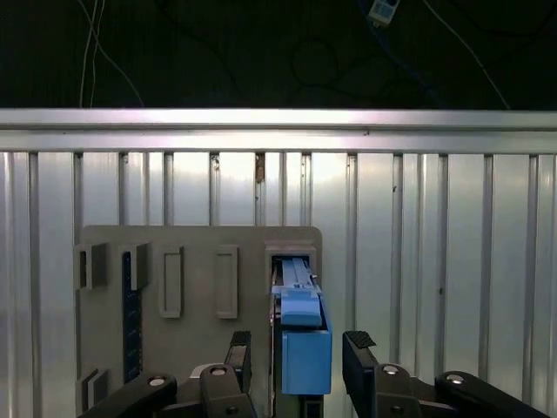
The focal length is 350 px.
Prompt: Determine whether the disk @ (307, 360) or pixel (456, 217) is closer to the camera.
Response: disk @ (307, 360)

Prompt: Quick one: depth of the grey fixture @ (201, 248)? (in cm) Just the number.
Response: 29.3

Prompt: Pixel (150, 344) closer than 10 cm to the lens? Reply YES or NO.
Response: NO

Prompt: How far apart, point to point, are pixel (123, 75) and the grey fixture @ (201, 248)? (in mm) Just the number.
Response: 1050

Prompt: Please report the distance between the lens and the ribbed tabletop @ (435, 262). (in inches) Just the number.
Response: 11.9

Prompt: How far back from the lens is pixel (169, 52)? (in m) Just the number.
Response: 1.111

